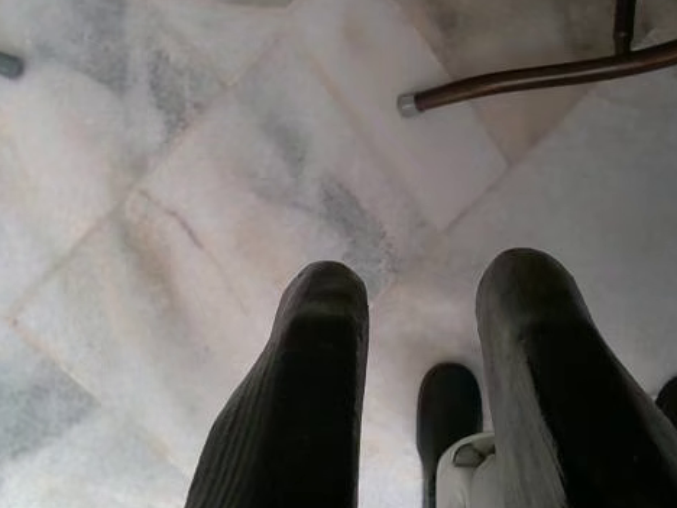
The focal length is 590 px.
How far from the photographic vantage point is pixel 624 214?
0.65 m

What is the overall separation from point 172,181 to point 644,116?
539 mm

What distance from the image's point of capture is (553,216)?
653 mm

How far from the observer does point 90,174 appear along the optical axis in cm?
68.2

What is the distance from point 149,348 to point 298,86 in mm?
335

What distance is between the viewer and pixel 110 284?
675 millimetres

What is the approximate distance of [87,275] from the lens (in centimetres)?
67.7

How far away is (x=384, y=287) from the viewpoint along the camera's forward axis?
0.66 metres

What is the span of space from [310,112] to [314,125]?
0.02 metres

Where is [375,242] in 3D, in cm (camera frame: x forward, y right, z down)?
(66.5, 4.2, -1.3)

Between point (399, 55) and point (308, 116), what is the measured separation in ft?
0.41

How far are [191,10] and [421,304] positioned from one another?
42.3 cm

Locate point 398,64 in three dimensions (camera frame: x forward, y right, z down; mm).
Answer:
(670, 69, -216)

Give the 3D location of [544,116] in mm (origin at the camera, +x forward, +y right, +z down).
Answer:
(657, 235, -157)

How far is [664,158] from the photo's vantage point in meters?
0.65

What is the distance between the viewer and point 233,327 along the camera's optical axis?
0.67m

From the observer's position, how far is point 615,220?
0.65 m

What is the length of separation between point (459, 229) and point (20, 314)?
1.619 feet
